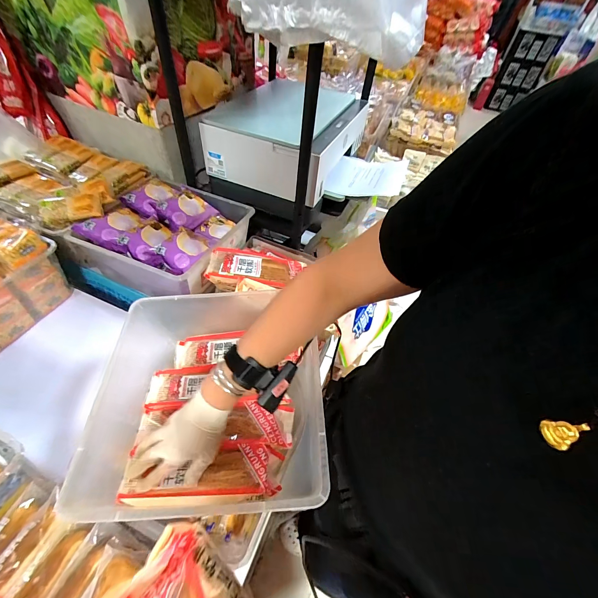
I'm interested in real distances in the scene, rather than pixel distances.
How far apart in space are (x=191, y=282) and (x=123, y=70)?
1.525 ft

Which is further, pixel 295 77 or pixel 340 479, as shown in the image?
pixel 295 77

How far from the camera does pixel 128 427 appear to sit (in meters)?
0.510

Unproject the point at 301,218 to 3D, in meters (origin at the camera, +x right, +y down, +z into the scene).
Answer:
(0.006, -0.206, 0.756)

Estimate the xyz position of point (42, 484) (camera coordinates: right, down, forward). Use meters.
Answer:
(-0.351, 0.254, 0.405)

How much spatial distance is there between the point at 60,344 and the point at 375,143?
1247 millimetres

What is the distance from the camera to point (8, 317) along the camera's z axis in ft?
1.866

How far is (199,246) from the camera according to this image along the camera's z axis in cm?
62.1

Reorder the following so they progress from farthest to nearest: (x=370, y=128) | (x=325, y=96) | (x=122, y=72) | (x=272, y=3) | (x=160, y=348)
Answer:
(x=370, y=128), (x=325, y=96), (x=122, y=72), (x=160, y=348), (x=272, y=3)

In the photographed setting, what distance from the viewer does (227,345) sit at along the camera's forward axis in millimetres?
529

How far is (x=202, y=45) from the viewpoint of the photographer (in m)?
0.674

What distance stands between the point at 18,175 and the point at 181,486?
2.521ft

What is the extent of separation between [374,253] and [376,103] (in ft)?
3.648

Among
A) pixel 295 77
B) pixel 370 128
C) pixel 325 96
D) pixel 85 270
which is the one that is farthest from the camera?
pixel 295 77

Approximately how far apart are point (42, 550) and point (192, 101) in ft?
2.813

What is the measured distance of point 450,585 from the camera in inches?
9.16

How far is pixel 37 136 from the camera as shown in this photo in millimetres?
805

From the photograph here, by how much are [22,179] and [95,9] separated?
387mm

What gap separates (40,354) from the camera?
598 mm

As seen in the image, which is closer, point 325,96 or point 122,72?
point 122,72

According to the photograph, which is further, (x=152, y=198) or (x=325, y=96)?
(x=325, y=96)

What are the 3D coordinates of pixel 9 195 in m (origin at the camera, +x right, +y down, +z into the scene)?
(-0.616, -0.221, 0.629)

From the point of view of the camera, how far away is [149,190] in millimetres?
684
